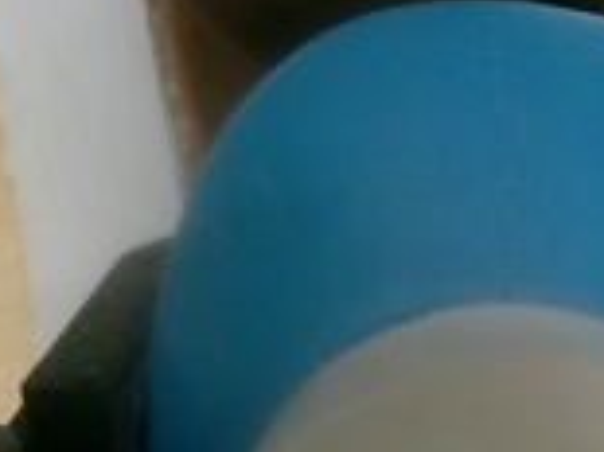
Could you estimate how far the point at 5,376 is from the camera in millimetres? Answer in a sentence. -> The camera sees the point at 5,376 at a depth of 410 millimetres.
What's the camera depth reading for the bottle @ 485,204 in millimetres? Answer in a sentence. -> The bottle @ 485,204 appears at a camera distance of 85 millimetres.
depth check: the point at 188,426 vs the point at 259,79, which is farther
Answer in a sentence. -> Of the pair the point at 188,426 and the point at 259,79, the one farther out is the point at 259,79.
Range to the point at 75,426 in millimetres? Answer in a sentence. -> From the lens, the point at 75,426 is about 89 millimetres away.
